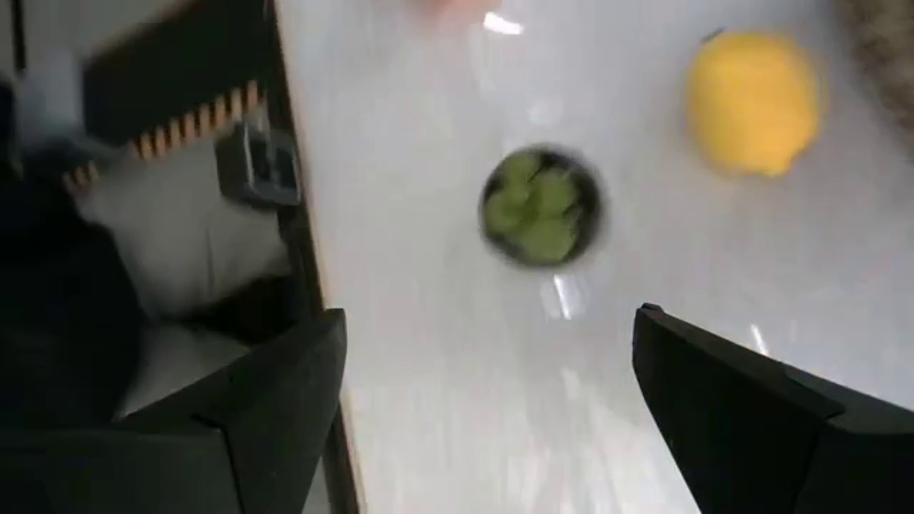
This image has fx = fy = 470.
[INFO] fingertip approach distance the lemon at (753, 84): 12.0 cm
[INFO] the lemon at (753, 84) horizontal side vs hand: right
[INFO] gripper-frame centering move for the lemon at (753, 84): 12.1 cm right, 5.4 cm up
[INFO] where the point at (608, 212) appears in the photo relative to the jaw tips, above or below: above
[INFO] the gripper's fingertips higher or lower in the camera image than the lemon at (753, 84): lower
